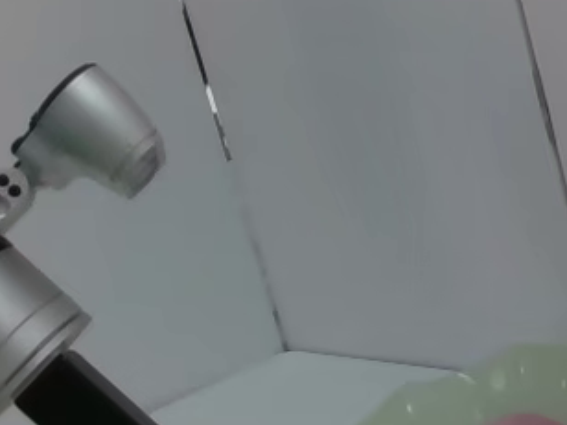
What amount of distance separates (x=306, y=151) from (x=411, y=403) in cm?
32.3

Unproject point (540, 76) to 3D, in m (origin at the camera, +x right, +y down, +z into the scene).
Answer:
(0.154, -0.082, 0.659)

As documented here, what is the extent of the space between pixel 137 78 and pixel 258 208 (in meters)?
0.151

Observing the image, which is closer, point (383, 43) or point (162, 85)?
point (383, 43)

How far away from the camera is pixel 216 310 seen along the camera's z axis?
0.997 metres

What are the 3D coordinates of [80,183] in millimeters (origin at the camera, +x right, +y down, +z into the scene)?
(-165, -24, 939)

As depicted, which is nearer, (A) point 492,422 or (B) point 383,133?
(A) point 492,422

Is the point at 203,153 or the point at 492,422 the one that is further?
the point at 203,153

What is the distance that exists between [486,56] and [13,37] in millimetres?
406

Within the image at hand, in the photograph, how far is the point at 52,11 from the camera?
928 mm

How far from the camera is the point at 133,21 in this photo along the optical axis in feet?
3.148

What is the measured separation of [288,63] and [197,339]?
0.266 m

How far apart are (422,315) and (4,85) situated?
1.230 feet

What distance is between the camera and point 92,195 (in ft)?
3.099

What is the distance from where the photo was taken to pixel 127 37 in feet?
3.143

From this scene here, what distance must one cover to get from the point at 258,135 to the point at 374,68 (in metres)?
0.182

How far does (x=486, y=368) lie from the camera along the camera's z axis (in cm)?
62.9

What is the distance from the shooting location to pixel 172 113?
976mm

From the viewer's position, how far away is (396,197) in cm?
81.5

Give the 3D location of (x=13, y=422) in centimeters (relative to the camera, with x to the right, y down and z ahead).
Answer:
(-21.2, 16.6, 91.7)

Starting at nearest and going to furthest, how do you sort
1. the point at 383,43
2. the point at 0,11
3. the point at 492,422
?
the point at 492,422, the point at 383,43, the point at 0,11

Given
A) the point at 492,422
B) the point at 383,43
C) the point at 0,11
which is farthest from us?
the point at 0,11

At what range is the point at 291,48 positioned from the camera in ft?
2.843
